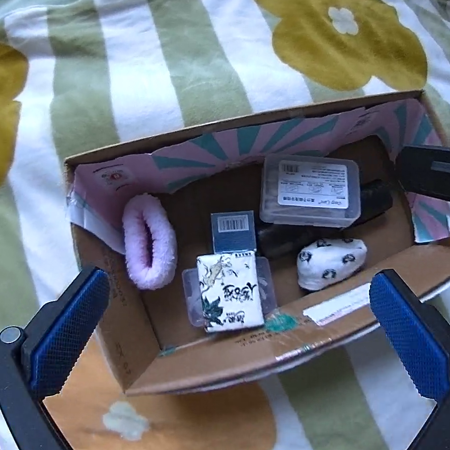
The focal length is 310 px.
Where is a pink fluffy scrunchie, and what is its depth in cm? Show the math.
Position in the image: (149, 241)
Opposite edges: (145, 193), (154, 290)
Apparent span = √((154 − 145)² + (290 − 193)²) = 97 px
Physical span ≈ 8.0 cm
Depth = focal length × physical span / apparent span = 310 × 8.0 / 97 = 25.6 cm
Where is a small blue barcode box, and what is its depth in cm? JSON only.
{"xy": [233, 230], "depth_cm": 26.8}
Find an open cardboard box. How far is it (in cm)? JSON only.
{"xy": [240, 360], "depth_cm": 19.2}
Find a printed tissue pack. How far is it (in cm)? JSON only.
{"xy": [231, 292], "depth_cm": 23.7}
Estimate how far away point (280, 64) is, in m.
0.349
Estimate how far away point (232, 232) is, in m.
0.268
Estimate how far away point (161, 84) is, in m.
0.319
